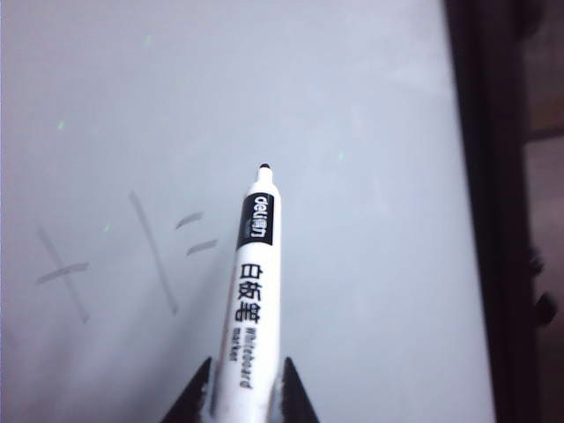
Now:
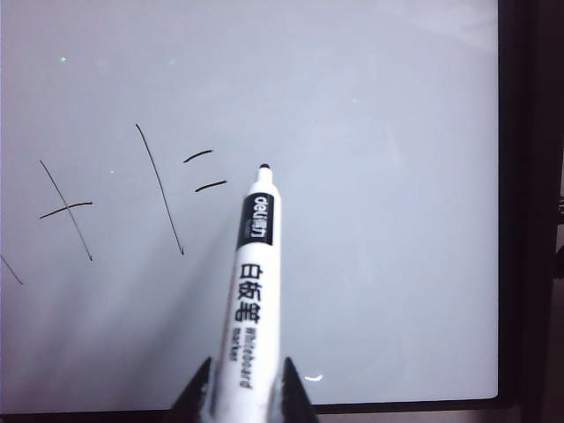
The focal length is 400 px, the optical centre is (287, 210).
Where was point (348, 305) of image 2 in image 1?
[337, 361]
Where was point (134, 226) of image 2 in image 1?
[128, 287]
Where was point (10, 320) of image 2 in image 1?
[4, 381]
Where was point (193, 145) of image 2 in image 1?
[184, 209]
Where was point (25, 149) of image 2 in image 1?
[26, 217]
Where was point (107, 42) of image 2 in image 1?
[106, 122]
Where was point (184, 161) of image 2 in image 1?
[177, 227]
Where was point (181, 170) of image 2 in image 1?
[173, 235]
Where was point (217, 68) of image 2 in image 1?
[206, 143]
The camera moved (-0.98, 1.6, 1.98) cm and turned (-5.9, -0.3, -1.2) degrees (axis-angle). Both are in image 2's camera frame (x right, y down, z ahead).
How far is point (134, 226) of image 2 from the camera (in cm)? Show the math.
Match in image 1: (128, 287)
Lens distortion: small
Without the rotation = (128, 287) rotated by (5.9, 0.3, 1.2) degrees = (131, 242)
Disparity in y = 242 − 226 = 16 px
Pixels from centre = 242 − 210 = 32 px
Depth = (focal length × move down − pixels from centre × move ahead) ÷ disparity = (400 × 1.6 − 32 × 1.98) ÷ 16 = (640 − 63.36) ÷ 16 = 576.64 ÷ 16 = 36.0 cm
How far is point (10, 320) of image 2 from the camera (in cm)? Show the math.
Match in image 1: (4, 381)
Lens distortion: small
Without the rotation = (4, 381) rotated by (5.9, 0.3, 1.2) degrees = (14, 328)
Disparity in y = 328 − 320 = 8 px, too small to triangulate
Depth ≈ 45.6 cm
